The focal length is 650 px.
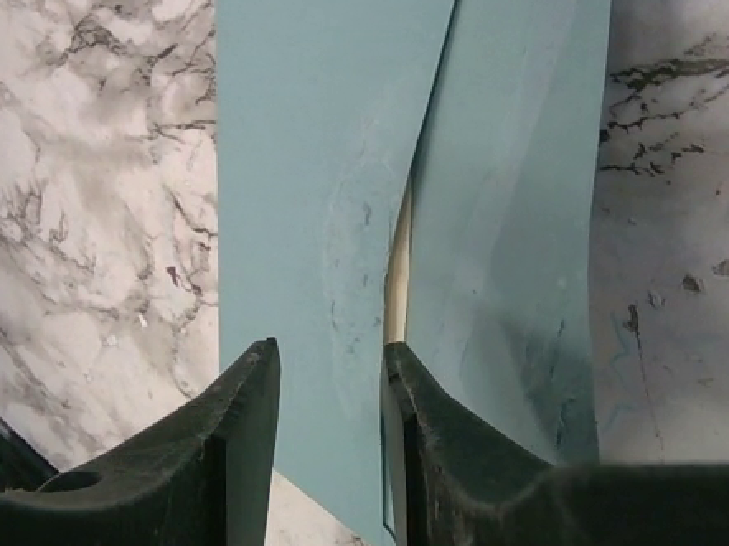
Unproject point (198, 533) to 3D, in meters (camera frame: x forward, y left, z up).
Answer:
(0.079, 0.020, -0.032)

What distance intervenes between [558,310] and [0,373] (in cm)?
48.2

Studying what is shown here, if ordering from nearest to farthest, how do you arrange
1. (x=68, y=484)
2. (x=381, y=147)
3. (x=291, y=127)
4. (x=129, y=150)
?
(x=68, y=484) < (x=381, y=147) < (x=291, y=127) < (x=129, y=150)

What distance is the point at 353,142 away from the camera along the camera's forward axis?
0.608ft

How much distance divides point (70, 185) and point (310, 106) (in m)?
0.182

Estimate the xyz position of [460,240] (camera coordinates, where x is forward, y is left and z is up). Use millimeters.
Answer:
(172, -25, 9)

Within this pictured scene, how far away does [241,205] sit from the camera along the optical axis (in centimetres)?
22.9

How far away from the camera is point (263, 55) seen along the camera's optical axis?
7.89 inches

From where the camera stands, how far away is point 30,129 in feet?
1.082

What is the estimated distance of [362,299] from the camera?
202mm

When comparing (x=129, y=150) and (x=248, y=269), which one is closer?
(x=248, y=269)

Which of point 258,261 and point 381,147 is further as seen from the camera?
point 258,261

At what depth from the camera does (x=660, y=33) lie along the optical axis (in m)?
0.129

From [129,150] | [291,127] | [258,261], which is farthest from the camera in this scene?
[129,150]

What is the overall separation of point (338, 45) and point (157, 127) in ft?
0.346

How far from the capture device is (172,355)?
0.991 feet

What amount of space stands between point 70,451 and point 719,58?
1.476ft

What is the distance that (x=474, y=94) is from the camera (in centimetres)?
15.8

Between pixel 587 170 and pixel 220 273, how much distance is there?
15.4cm

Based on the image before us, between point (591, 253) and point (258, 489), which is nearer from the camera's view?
point (258, 489)

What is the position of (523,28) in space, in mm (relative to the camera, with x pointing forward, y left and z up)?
(146, -36, 55)

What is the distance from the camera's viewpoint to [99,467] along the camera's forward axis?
0.078 m

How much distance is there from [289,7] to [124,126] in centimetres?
11.4
